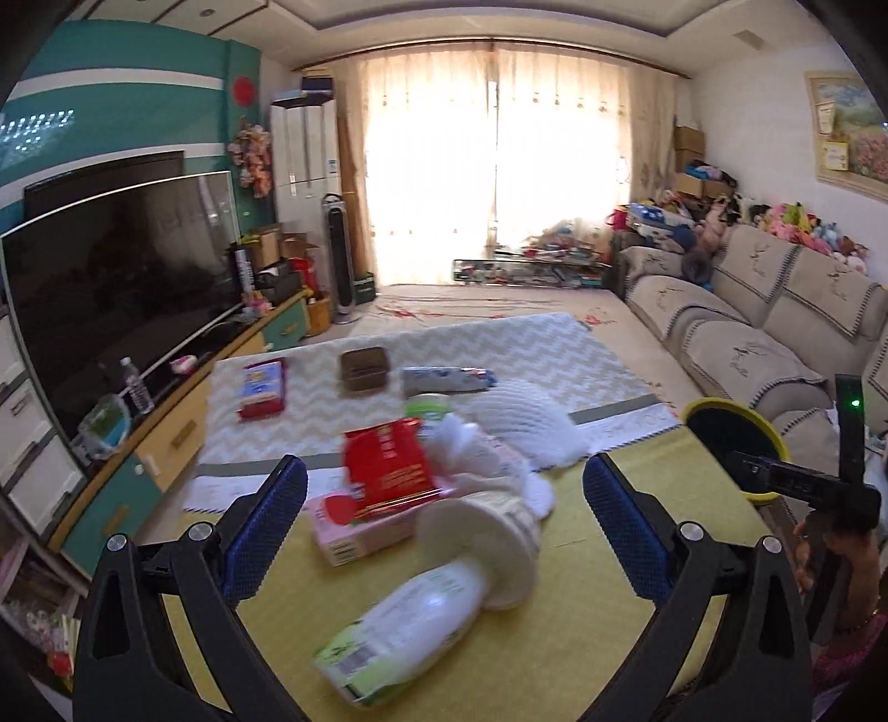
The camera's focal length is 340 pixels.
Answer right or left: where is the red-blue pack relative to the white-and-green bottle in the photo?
left
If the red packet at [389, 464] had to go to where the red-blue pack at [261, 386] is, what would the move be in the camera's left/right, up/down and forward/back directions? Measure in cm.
left by 19.8 cm, up by 5.0 cm, forward by 14.9 cm
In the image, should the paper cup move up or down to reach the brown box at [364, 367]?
up
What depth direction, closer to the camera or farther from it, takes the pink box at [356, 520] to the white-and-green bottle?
closer
